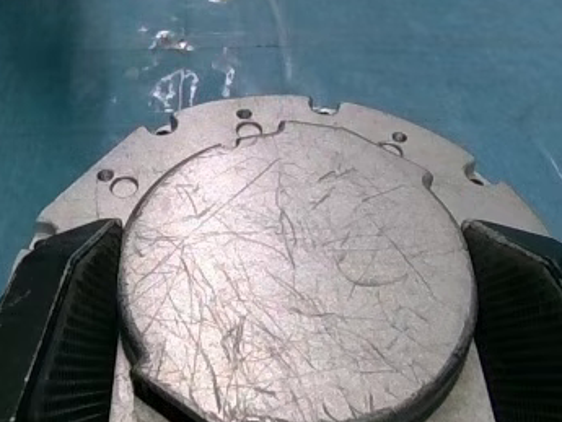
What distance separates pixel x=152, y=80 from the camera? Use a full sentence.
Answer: In camera coordinates, pixel x=152, y=80 has a depth of 7.8 in.
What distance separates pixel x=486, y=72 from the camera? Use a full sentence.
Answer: In camera coordinates, pixel x=486, y=72 has a depth of 8.4 in.
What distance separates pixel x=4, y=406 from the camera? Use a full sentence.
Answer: In camera coordinates, pixel x=4, y=406 has a depth of 2.4 in.
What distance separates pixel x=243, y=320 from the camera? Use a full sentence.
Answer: In camera coordinates, pixel x=243, y=320 has a depth of 3.5 in.
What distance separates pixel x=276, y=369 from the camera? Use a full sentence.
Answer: In camera coordinates, pixel x=276, y=369 has a depth of 3.3 in.
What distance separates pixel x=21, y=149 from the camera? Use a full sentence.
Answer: In camera coordinates, pixel x=21, y=149 has a depth of 6.9 in.
